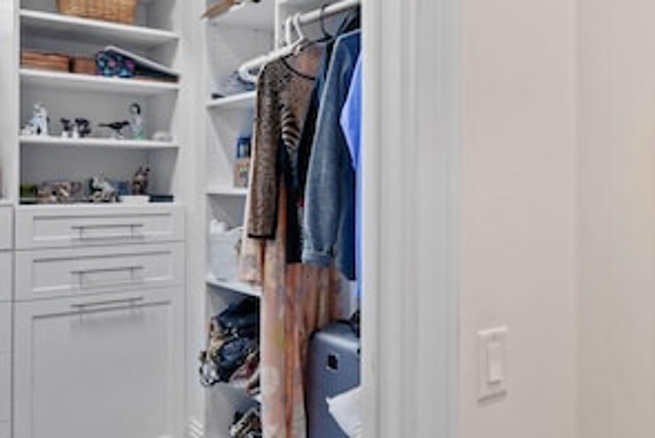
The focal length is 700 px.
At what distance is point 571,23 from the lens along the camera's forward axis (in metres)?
1.29

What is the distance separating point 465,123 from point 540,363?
0.48 meters

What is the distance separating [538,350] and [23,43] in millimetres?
2763

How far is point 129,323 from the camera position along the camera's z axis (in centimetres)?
308

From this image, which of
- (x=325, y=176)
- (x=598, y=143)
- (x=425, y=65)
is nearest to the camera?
(x=425, y=65)

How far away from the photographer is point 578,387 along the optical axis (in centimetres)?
133

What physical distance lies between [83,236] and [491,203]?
216 cm

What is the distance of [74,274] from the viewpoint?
2.95 metres

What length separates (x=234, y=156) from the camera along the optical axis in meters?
3.16

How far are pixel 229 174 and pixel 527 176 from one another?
2063mm

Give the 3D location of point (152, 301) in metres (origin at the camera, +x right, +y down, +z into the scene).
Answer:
(-0.71, 0.34, 3.12)

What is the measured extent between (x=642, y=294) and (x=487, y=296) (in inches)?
14.8

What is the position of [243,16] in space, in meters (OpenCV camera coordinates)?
(-0.34, -0.85, 3.03)

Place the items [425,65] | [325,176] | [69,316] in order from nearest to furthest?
[425,65] < [325,176] < [69,316]

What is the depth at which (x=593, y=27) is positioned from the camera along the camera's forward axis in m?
1.31

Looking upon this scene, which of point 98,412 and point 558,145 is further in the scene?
point 98,412

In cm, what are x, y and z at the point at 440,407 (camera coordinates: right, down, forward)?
(19, 31, 113)

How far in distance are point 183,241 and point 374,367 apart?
6.88 ft

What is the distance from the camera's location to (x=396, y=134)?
3.72 ft

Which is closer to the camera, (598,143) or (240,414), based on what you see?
(598,143)

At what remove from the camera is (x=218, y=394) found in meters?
3.09

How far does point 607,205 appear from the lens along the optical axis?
1308 millimetres

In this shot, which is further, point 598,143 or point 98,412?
point 98,412
